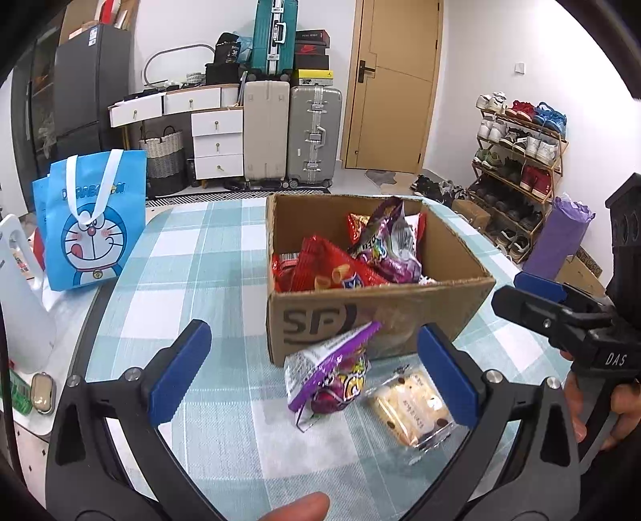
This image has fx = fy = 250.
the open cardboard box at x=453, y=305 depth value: 24 centimetres.
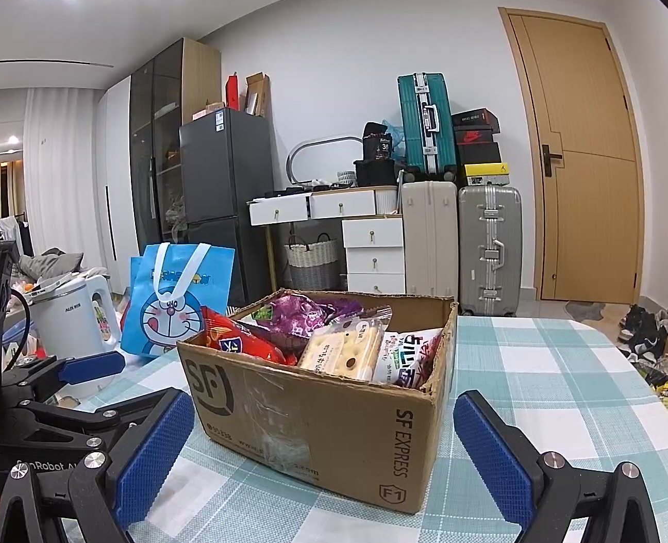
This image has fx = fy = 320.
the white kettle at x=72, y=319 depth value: 48 centimetres.
